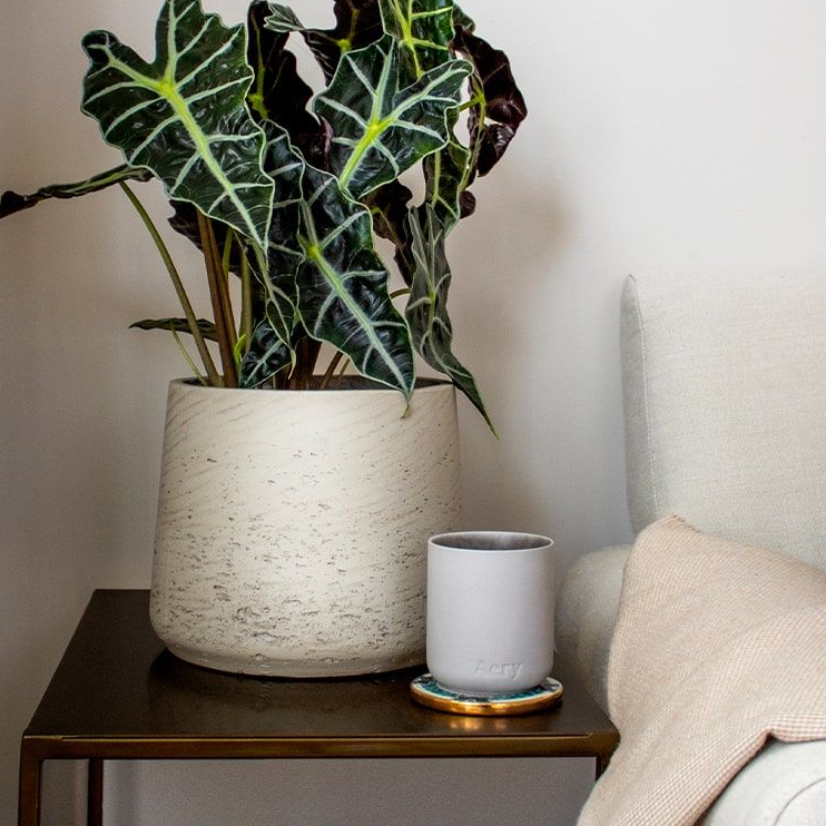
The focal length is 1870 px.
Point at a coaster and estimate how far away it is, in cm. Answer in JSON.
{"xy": [485, 704], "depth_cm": 130.8}
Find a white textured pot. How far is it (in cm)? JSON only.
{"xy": [301, 528], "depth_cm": 134.4}
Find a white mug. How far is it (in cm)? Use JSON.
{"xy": [491, 610], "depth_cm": 130.9}
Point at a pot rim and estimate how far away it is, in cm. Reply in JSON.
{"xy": [315, 390], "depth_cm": 139.8}
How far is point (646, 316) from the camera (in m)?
1.625
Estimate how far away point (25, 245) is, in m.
1.711
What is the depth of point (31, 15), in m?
1.702
